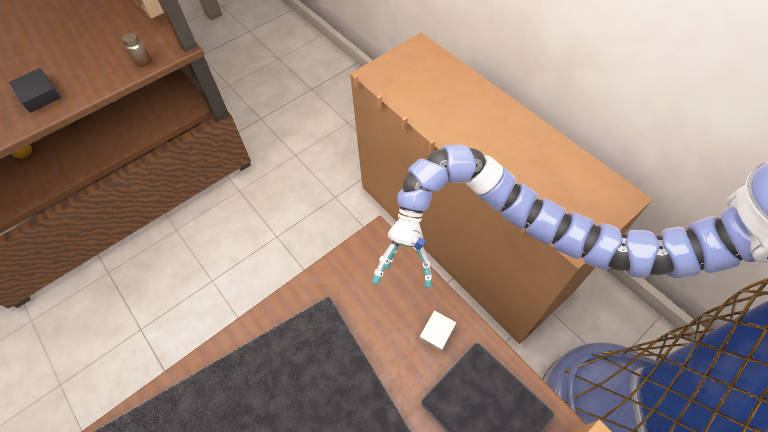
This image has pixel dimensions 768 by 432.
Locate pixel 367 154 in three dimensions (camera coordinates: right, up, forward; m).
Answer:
(-0.083, 0.310, 2.369)

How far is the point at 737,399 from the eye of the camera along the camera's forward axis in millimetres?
1315

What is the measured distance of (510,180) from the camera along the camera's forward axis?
3.891 feet

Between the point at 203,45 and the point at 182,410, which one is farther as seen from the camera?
the point at 203,45

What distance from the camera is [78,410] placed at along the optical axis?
6.968 ft

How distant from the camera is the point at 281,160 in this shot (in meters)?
2.84

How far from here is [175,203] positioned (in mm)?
2604

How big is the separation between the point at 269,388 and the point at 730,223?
1.27 meters

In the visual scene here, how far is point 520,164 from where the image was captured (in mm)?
1728

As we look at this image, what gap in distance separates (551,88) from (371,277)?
1.26 m

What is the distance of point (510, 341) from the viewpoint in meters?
2.24

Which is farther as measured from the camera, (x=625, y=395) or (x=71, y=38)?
(x=71, y=38)

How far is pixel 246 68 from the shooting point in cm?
327.1

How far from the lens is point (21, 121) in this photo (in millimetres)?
1884

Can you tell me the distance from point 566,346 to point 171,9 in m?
2.29

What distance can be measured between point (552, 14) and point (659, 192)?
881 millimetres

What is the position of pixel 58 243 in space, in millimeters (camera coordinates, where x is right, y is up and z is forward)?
(-1575, -133, 2270)

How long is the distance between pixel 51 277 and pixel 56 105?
3.124ft

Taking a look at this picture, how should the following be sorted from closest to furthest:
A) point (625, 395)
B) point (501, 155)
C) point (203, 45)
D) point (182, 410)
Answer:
point (182, 410), point (501, 155), point (625, 395), point (203, 45)

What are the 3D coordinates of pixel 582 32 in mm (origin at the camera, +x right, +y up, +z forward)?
(788, 728, 1863)

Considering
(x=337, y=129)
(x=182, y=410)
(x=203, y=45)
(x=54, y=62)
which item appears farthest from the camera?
(x=203, y=45)

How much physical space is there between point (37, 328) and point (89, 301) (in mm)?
256

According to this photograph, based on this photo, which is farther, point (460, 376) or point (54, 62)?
point (54, 62)
